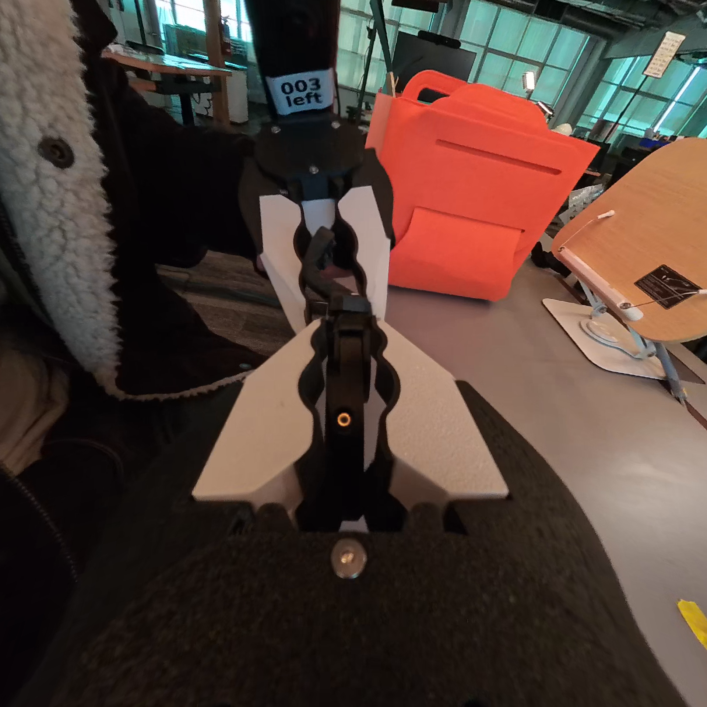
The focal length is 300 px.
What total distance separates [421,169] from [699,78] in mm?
8205

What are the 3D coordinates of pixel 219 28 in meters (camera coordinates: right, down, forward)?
(-1.729, -4.203, 3.832)

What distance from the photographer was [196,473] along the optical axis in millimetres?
68

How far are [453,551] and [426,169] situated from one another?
19.29 inches

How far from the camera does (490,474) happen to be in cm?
6.7

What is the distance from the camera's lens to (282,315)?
5.236 feet

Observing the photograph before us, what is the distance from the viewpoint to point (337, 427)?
11.4 centimetres

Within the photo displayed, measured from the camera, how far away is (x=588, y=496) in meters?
0.32

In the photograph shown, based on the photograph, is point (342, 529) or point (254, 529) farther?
point (342, 529)

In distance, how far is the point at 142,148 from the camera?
0.29 meters

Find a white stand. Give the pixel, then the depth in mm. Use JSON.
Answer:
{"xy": [631, 245], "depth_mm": 481}

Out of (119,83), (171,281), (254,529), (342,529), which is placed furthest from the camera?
(171,281)

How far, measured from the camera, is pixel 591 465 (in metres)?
0.35

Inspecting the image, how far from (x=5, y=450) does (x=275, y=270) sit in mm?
226

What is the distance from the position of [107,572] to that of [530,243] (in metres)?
0.61

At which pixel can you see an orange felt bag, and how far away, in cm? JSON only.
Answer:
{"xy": [470, 199], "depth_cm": 45.1}

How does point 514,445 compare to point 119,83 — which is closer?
point 514,445

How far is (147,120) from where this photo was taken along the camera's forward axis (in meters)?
0.30

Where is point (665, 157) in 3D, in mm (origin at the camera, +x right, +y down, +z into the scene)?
(523, -327, 496)
